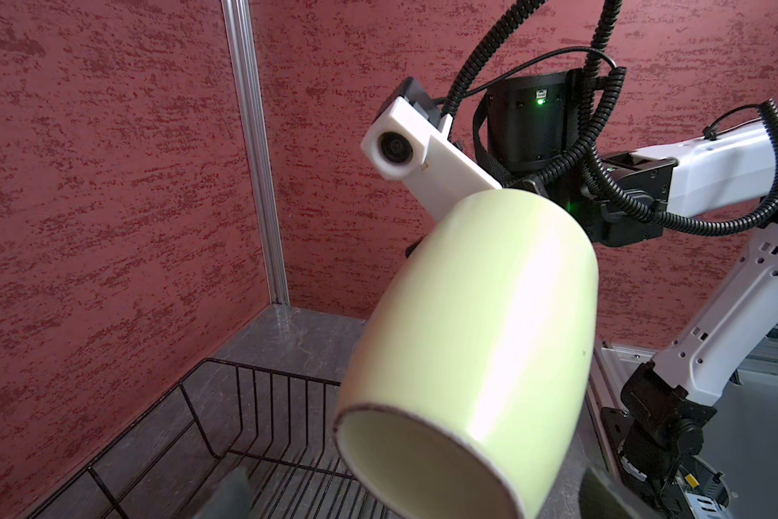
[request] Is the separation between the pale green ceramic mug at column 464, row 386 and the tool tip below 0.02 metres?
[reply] no
